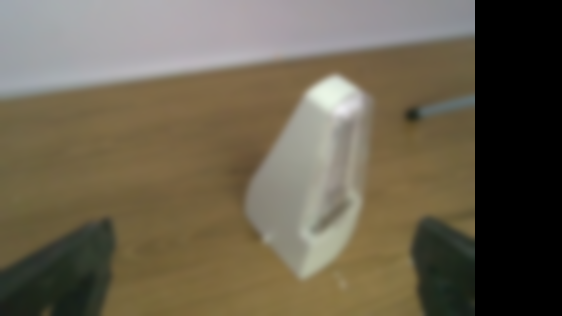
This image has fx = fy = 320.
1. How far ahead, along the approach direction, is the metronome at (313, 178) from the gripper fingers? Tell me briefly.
Still 137 mm.
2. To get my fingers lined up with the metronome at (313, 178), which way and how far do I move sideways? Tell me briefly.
That's 42 mm right.
